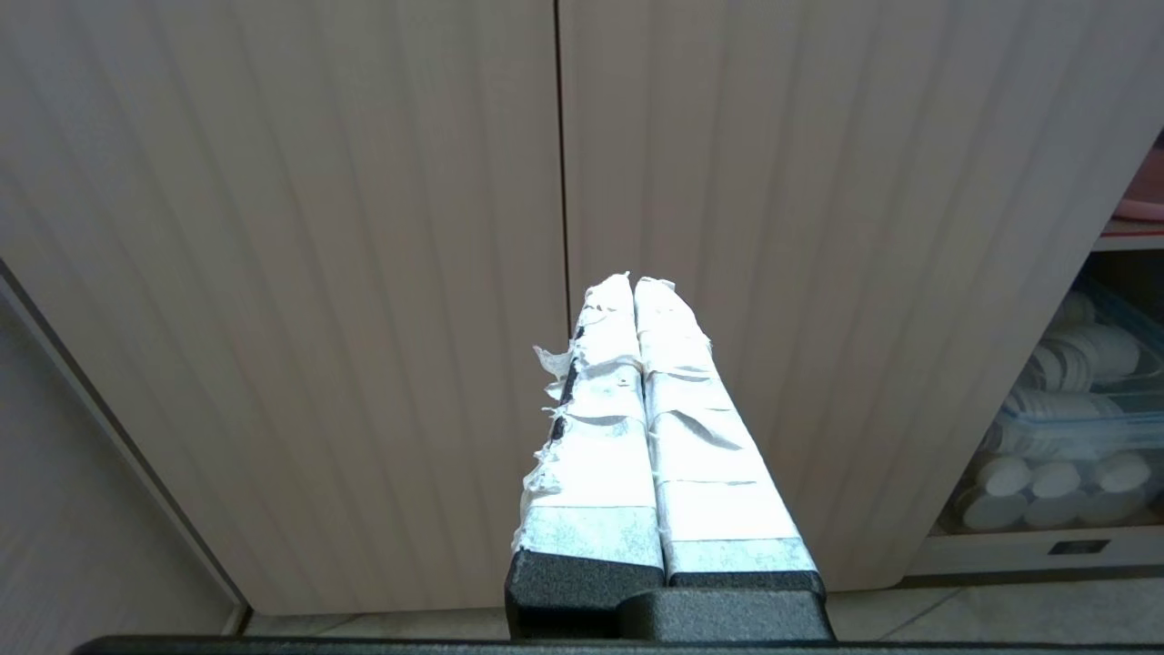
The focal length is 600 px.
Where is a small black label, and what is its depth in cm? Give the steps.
Location: (1085, 547)
Endpoints: (1051, 548), (1105, 546)
Apparent size = sqrt((1105 - 1051)^2 + (548 - 546)^2) = 54 px
Physical size ≈ 6.9 cm
Distance from the camera = focal length * physical size / apparent size = 600 * 6.9 / 54 = 76.7 cm
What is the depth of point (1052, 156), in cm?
41.7
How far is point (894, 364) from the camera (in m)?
0.53
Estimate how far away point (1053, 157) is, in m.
0.42
